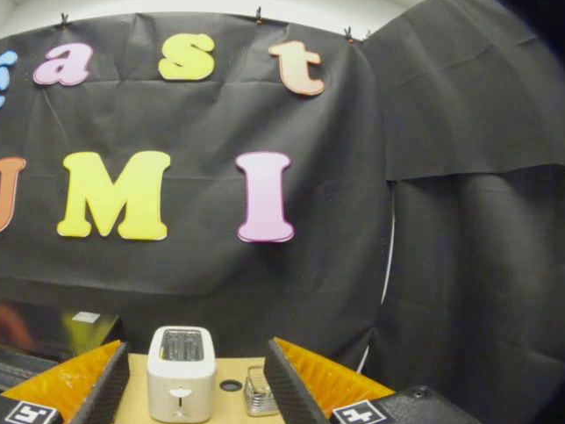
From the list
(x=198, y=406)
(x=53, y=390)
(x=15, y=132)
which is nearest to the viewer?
(x=53, y=390)

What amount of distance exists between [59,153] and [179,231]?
1.580 ft

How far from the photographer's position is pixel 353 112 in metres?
0.921

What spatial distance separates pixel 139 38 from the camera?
753mm

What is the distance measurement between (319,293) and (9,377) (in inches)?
34.20

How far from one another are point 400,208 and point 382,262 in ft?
0.672

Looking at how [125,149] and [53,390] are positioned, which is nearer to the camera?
[53,390]

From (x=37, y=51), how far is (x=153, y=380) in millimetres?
1226

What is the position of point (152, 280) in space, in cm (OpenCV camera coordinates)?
(-36.5, 22.4, 71.9)

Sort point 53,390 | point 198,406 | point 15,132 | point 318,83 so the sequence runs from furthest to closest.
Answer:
point 318,83
point 15,132
point 198,406
point 53,390

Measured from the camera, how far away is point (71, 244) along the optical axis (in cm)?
64.5

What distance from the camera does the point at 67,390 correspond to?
0.204ft

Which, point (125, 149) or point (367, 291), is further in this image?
point (367, 291)

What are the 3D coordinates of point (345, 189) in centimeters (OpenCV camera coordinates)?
(20.6, -8.3, 88.8)

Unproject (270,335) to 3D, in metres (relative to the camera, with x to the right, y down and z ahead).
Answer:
(-0.013, 0.432, 0.806)

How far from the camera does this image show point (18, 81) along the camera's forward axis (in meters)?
0.539

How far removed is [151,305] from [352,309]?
2.104ft

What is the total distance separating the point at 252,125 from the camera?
83.8 cm

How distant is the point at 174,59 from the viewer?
796mm

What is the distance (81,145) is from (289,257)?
2.476ft

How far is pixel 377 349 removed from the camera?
822 millimetres

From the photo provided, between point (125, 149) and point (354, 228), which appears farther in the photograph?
point (354, 228)

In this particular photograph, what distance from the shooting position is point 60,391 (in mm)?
58
